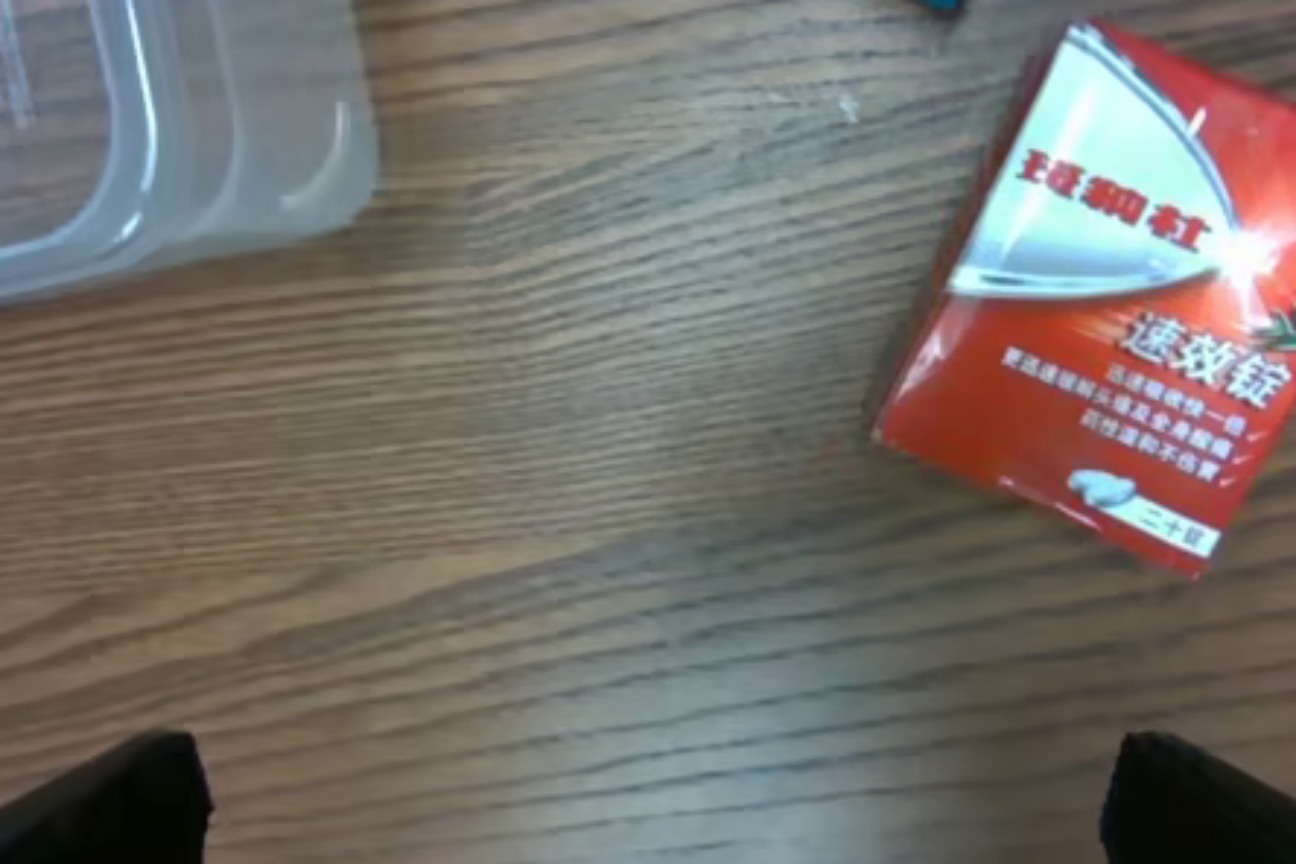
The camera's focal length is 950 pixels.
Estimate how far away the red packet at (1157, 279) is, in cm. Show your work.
Real size ≈ 8.4 cm
Edge pixels: (1057, 508), (1242, 86)
Size in pixels = √((1242 − 1057)² + (508 − 86)²) = 461 px
Distance = focal length × real size ÷ size in pixels = 950 × 8.4 ÷ 461 = 17.3 cm
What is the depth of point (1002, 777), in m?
0.233
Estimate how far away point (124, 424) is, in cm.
25.8
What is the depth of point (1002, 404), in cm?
18.7
